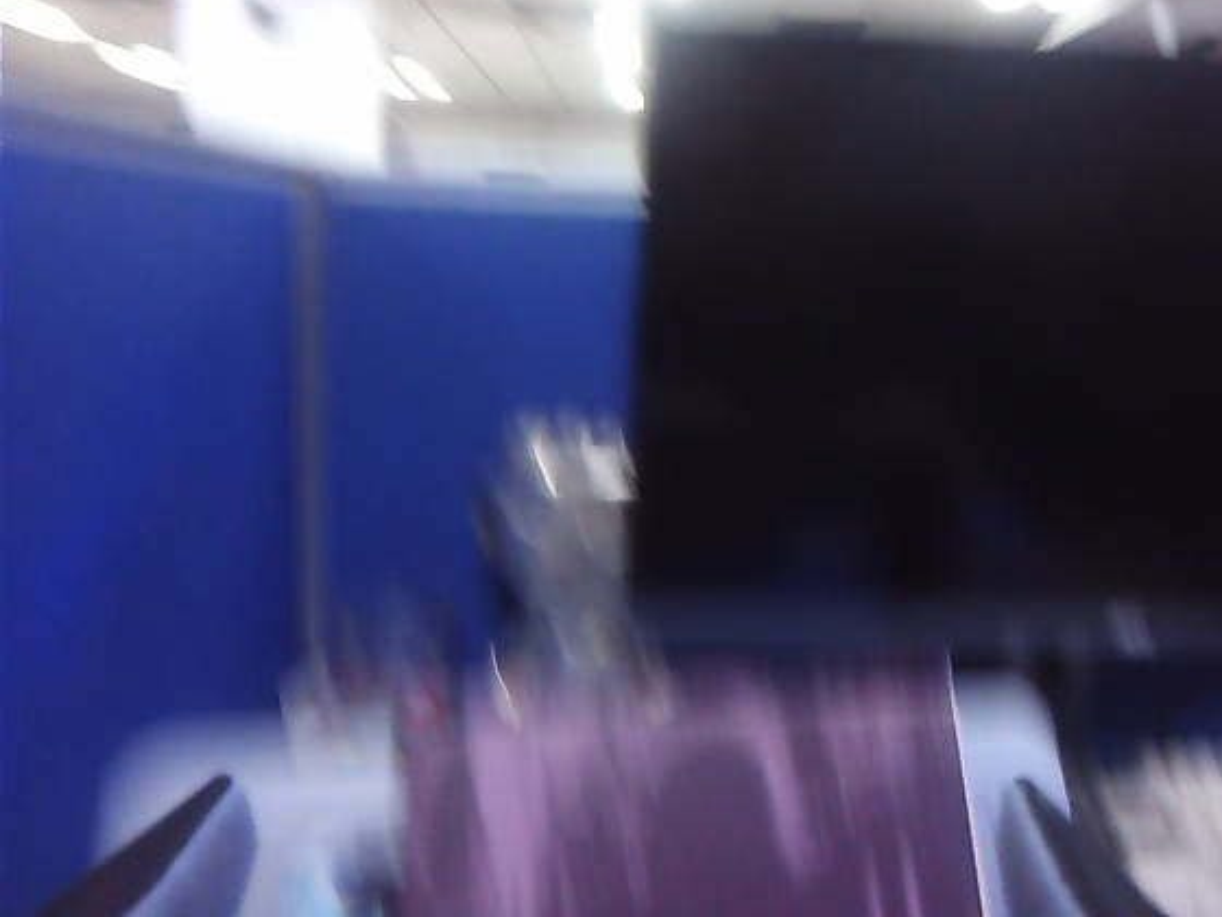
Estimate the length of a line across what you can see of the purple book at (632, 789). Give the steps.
Real size ≈ 14.0 cm
Edge pixels: (409, 789), (963, 789)
Size in pixels = 963 - 409 = 554 px
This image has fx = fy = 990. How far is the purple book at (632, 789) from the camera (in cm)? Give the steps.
Distance = focal length * real size / size in pixels = 990 * 14.0 / 554 = 25.0 cm
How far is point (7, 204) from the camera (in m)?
0.362
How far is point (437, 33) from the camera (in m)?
3.359
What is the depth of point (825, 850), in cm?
24.8
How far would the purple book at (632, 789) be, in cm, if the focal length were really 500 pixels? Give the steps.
Distance = focal length * real size / size in pixels = 500 * 14.0 / 554 = 12.6 cm
